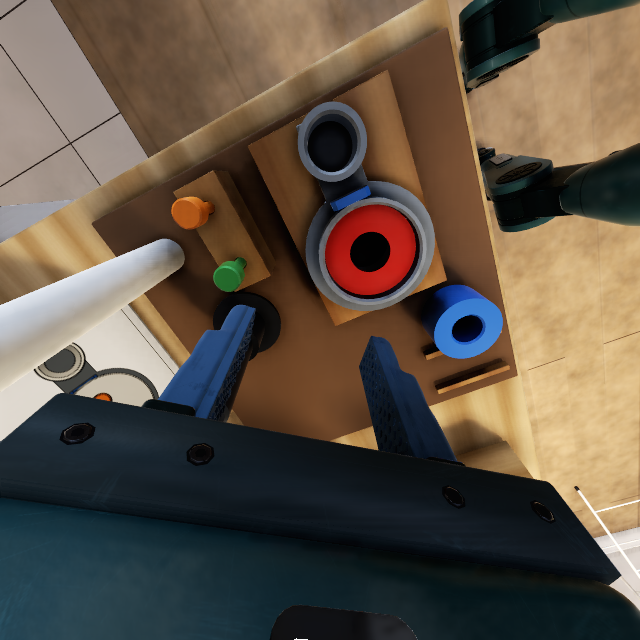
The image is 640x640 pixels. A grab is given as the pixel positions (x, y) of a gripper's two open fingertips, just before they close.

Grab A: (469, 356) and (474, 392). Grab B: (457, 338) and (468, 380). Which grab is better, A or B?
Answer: A

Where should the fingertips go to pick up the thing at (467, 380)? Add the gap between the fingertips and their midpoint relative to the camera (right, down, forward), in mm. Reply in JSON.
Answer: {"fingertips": [[467, 364], [473, 386]], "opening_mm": 28, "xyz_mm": [148, 55, 296]}

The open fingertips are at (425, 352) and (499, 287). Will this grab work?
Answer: Yes

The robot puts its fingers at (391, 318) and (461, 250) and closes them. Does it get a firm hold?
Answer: No

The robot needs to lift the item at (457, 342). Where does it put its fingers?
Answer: [[420, 345], [492, 285]]

